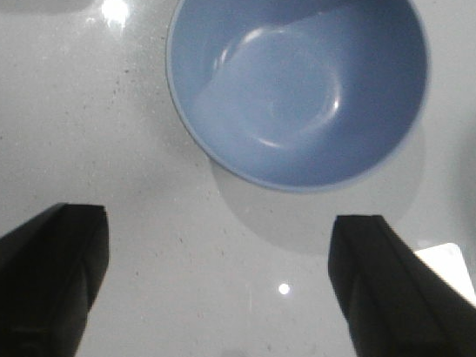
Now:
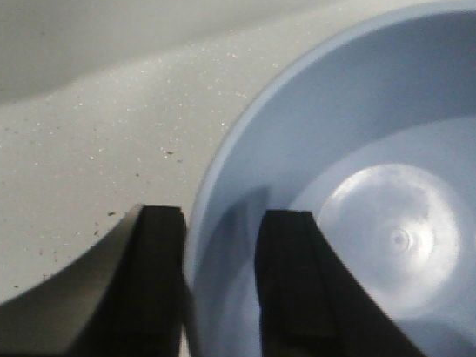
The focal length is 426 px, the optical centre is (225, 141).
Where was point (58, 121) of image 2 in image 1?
[98, 25]
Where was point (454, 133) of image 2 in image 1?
[313, 29]
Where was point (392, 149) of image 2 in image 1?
[283, 40]
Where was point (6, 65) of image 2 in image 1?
out of view
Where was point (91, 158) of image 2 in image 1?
[116, 45]
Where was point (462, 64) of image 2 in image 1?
out of view
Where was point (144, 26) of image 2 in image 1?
out of view
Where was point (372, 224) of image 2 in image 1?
[274, 81]
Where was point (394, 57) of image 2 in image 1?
out of view
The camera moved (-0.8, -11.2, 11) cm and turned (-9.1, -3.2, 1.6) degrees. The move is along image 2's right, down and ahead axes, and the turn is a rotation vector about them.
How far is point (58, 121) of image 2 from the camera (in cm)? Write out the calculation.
In image 1: (98, 25)
Lens distortion: small
Without the rotation = (98, 25) rotated by (9.1, 3.2, -1.6) degrees = (113, -46)
Shift in y = -46 - 121 = -167 px
Pixels from centre = -46 - 141 = -187 px
Depth = (focal length * move down - pixels from centre * move ahead) / shift = (426 * (-11.2) - (-187) * 11) / (-167) = (-4771.2 - (-2057)) / (-167) = -2714.2 / (-167) = 16.3 cm
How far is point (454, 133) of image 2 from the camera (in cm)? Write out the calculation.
In image 1: (313, 29)
Lens distortion: small
Without the rotation = (313, 29) rotated by (9.1, 3.2, -1.6) degrees = (340, -52)
Shift in y = -52 - 133 = -185 px
Pixels from centre = -52 - 141 = -193 px
Depth = (focal length * move down - pixels from centre * move ahead) / shift = (426 * (-11.2) - (-193) * 11) / (-185) = (-4771.2 - (-2123)) / (-185) = -2648.2 / (-185) = 14.3 cm
